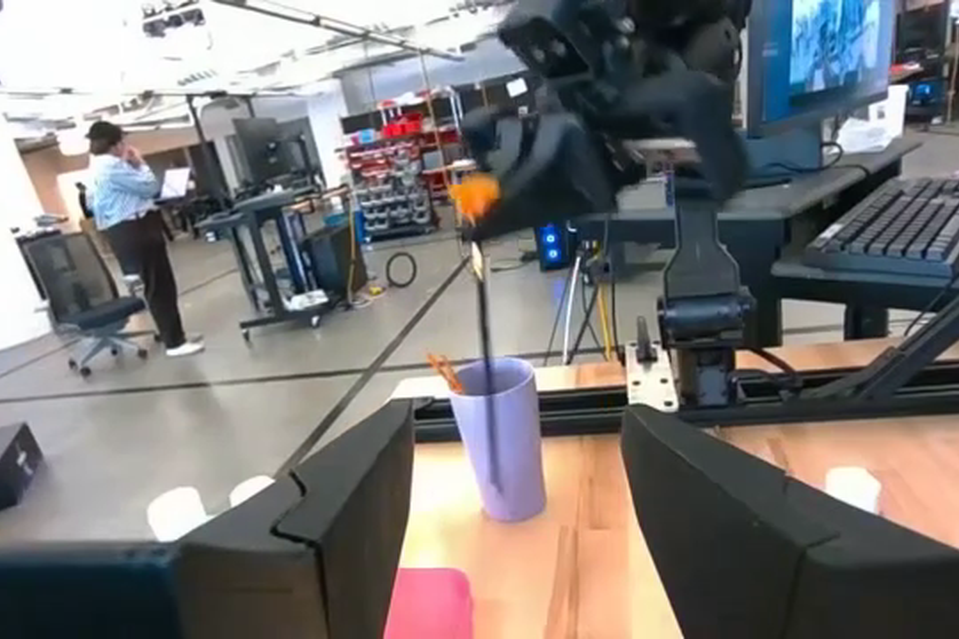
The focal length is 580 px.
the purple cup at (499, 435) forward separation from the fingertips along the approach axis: 31.9cm
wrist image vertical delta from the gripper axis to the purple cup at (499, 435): down by 19.3cm
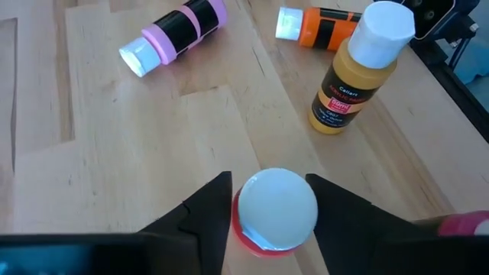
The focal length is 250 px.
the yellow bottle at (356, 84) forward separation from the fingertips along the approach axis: 4.9cm
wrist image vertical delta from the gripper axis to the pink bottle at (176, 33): up by 6.8cm
